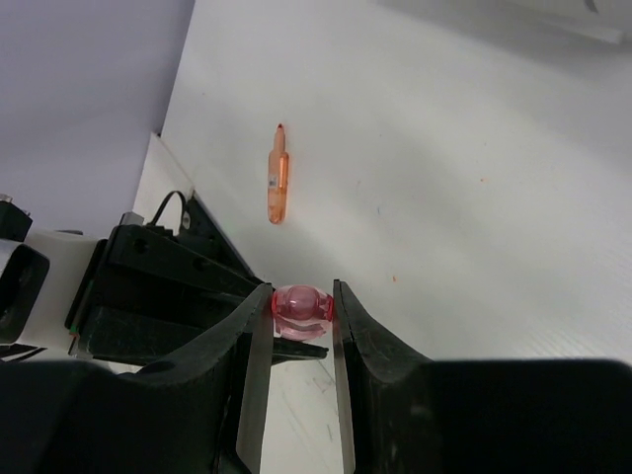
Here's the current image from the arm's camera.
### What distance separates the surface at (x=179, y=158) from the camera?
64.5 centimetres

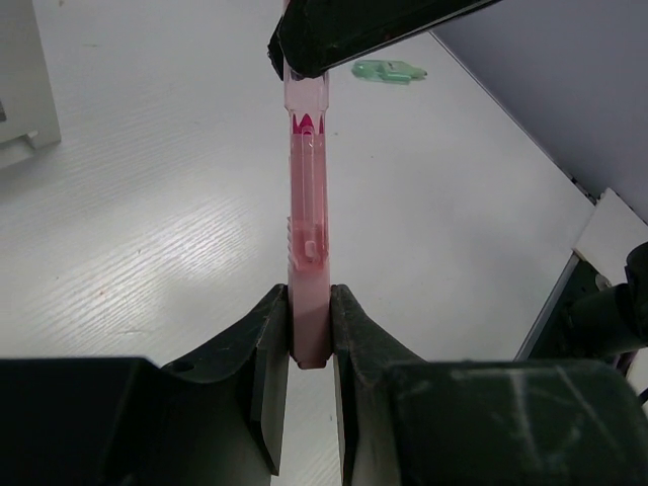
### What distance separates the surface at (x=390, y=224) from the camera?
38.2 centimetres

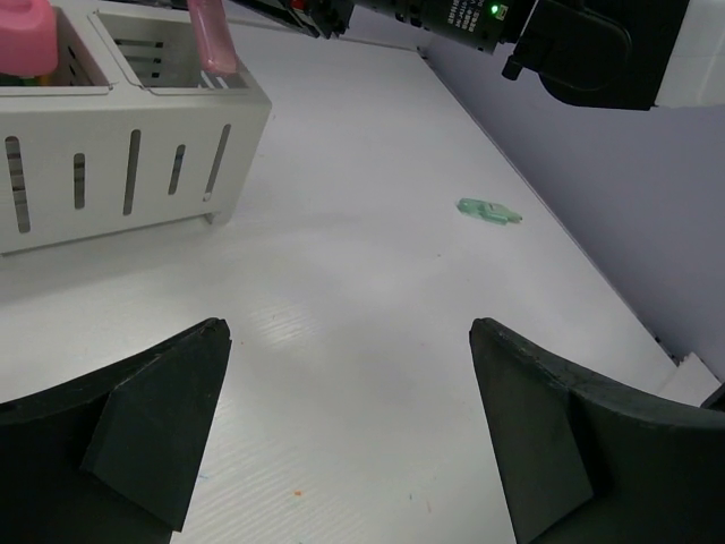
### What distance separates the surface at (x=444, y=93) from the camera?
78.9 centimetres

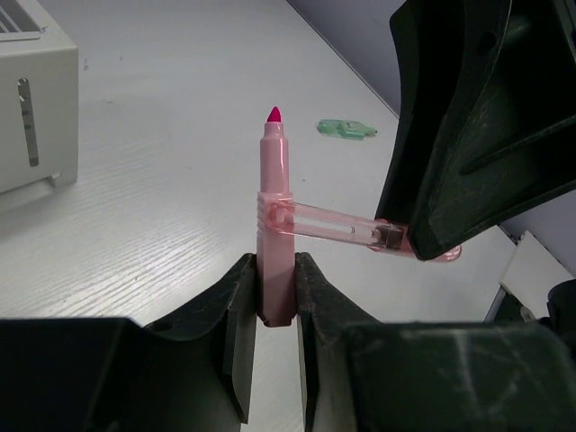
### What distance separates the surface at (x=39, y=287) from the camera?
24.6 centimetres

